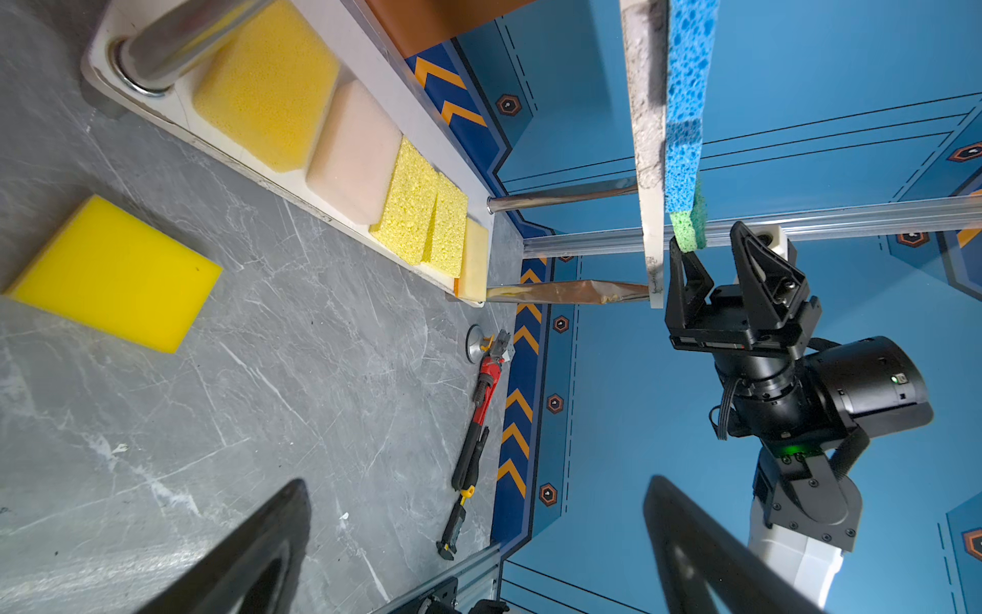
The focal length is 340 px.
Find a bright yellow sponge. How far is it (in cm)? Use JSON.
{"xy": [400, 231], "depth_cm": 39.5}
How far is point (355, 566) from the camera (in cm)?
44.1
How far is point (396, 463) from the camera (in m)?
0.506
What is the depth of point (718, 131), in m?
0.590
